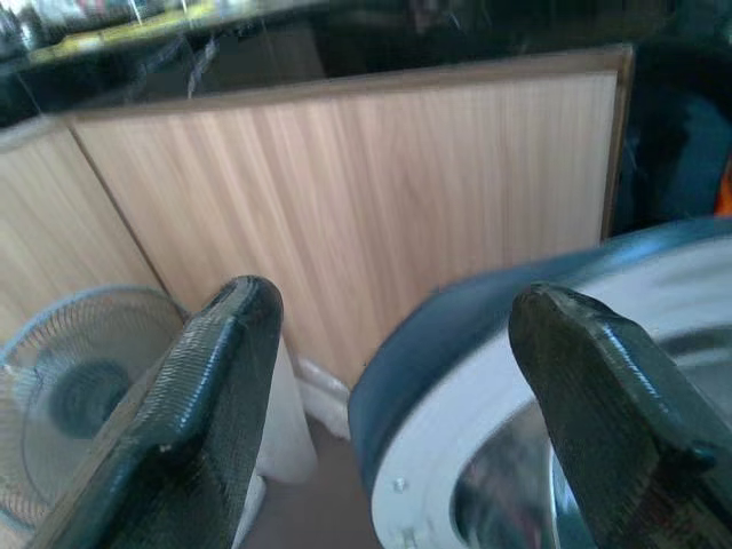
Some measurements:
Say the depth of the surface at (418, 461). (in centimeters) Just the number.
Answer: 35.2
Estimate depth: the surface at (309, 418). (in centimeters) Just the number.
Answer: 102.4
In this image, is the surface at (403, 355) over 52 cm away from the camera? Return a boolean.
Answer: False
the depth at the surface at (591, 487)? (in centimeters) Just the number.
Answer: 7.4
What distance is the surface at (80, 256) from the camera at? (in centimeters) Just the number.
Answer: 92.7
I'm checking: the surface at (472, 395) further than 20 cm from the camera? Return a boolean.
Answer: True
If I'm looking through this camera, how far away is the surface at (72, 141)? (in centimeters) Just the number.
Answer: 89.4
